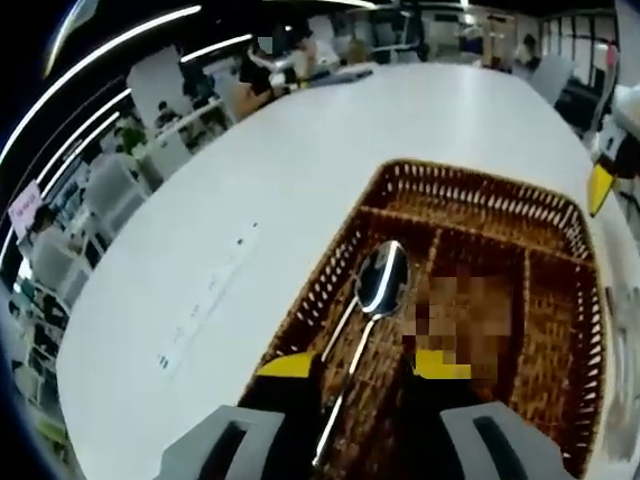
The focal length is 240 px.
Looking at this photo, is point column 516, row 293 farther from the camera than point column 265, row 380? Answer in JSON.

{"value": true}

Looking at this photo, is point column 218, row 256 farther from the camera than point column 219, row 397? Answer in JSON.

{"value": true}

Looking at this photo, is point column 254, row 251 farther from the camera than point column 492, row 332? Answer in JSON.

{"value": true}

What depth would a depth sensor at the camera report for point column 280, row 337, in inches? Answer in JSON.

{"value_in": 4.4}

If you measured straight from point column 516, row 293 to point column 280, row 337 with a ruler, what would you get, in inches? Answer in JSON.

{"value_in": 5.4}

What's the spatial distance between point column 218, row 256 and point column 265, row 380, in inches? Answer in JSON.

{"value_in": 4.8}

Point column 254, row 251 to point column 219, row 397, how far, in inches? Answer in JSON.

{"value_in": 4.4}

